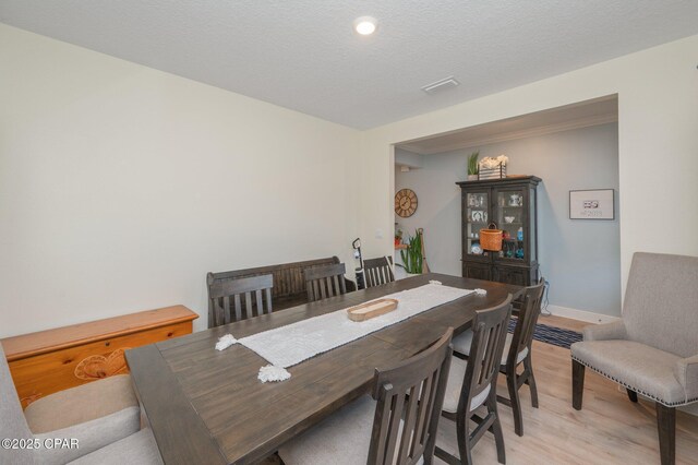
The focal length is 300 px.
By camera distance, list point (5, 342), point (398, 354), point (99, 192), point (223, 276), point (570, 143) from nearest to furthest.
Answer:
point (398, 354), point (5, 342), point (99, 192), point (223, 276), point (570, 143)

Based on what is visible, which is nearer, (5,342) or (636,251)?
(5,342)

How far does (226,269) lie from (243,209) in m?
0.64

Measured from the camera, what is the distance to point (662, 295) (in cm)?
211

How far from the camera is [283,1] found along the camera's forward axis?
5.63 feet

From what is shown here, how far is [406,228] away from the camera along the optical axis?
6086mm

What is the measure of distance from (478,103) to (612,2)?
1.41 m

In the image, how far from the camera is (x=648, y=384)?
1.70 m

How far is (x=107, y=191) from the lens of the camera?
232 centimetres

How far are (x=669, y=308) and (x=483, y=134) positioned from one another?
3.21 meters

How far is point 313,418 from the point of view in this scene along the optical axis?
0.97 m

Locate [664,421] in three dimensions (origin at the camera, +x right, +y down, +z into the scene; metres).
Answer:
(1.71, 1.02, 1.62)

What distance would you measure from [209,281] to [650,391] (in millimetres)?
3178

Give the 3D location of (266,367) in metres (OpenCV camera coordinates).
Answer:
(-0.34, 0.56, 1.24)

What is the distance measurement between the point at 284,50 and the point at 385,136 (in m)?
2.10

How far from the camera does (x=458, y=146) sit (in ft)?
17.0

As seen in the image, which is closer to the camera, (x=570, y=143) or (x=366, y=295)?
(x=366, y=295)

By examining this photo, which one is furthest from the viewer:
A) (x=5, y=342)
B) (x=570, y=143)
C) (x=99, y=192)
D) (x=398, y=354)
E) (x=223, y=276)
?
(x=570, y=143)

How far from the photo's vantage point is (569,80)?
2588 millimetres

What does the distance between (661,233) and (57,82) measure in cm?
449

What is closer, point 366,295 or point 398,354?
point 398,354

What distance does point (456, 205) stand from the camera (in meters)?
5.25

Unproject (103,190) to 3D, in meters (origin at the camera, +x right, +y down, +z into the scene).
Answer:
(-1.89, -0.32, 2.31)
